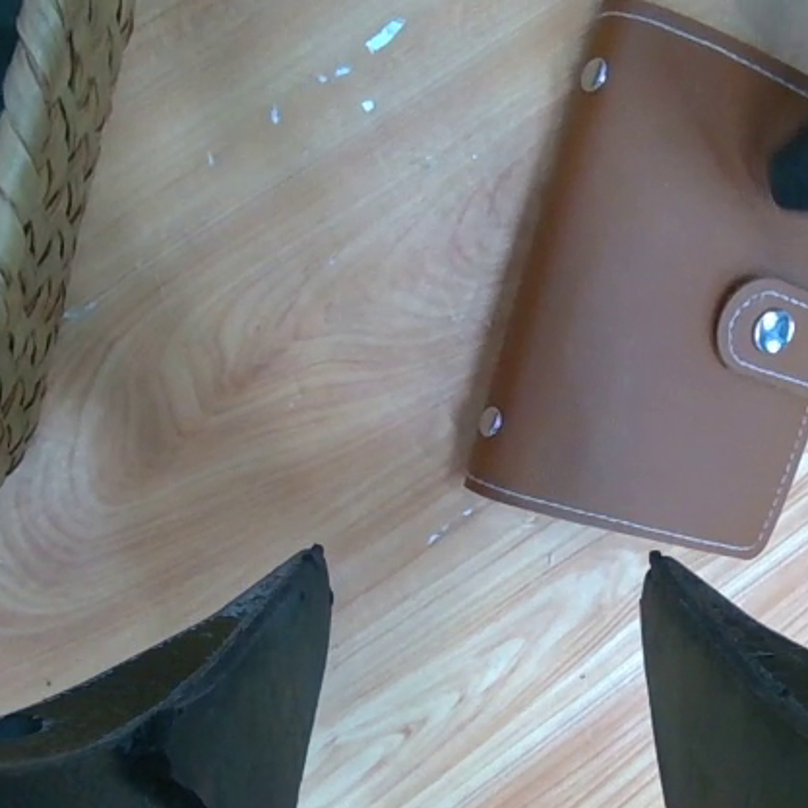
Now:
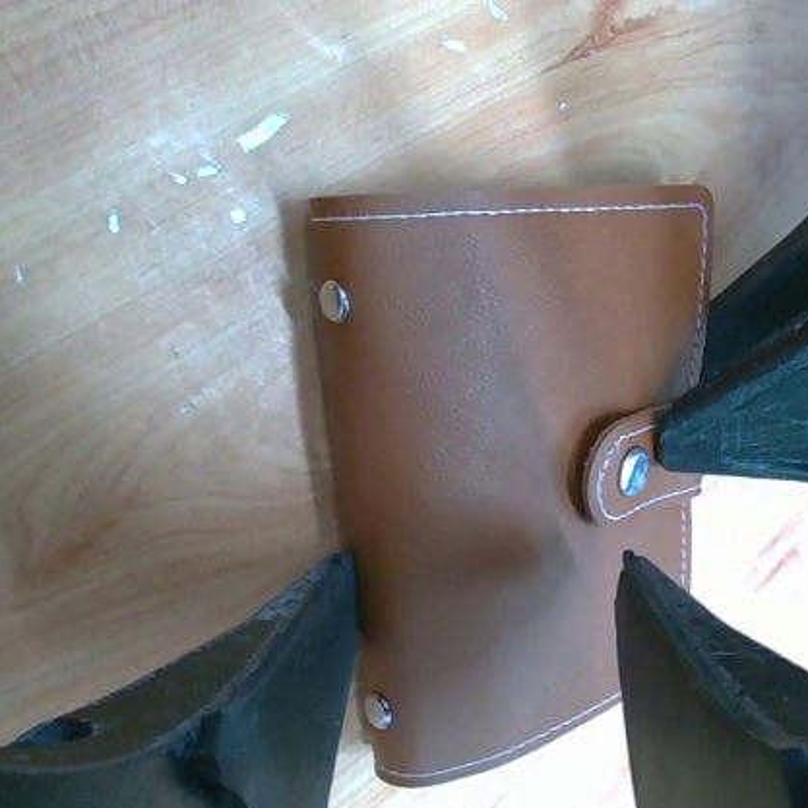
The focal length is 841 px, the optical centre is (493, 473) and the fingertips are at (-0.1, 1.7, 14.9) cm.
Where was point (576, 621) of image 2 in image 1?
[680, 442]
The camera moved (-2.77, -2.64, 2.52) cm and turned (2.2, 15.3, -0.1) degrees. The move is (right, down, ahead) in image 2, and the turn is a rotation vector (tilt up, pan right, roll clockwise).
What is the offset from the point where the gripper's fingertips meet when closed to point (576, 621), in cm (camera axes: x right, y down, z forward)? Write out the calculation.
In image 1: (680, 442)
Lens distortion: small
With the camera's turn undone = (680, 442) rotated by (-2.2, -15.3, 0.1) degrees = (452, 475)
Disparity in y = 475 − 621 = -146 px
Pixels from centre = 475 − 473 = 2 px
Depth = (focal length × move down − pixels from centre × move ahead) / disparity = (841 × (-2.64) − 2 × 2.52) / (-146) = (-2220.24 − 5.04) / (-146) = -2225.28 / (-146) = 15.2 cm
Right of the camera = (x − centre x) × depth / focal length = (576 − 493) × 15.2 / 841 = 1.5 cm
Down from the camera = (y − centre y) × depth / focal length = (621 − 473) × 15.2 / 841 = 2.7 cm
Offset = (right, down, depth) − fingertips = (1.5, 2.7, 15.2) − (-0.1, 1.7, 14.9) = (1.6, 1.0, 0.3) cm
Would the fingertips close on that exact spot? yes
